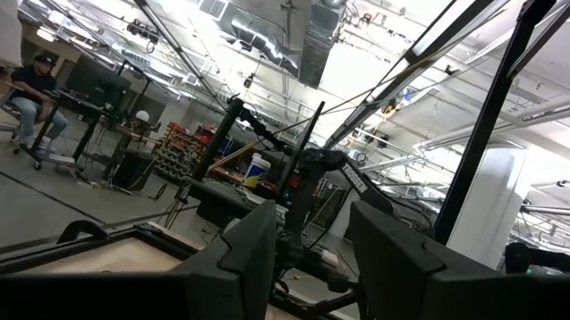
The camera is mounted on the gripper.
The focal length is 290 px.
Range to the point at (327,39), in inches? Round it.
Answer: 125 in
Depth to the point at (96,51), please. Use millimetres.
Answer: 4905 mm
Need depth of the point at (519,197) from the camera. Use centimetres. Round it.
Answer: 321 cm
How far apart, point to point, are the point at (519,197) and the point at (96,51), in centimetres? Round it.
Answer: 650 cm
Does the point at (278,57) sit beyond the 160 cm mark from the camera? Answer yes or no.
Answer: yes
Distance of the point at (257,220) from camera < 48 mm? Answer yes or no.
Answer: no
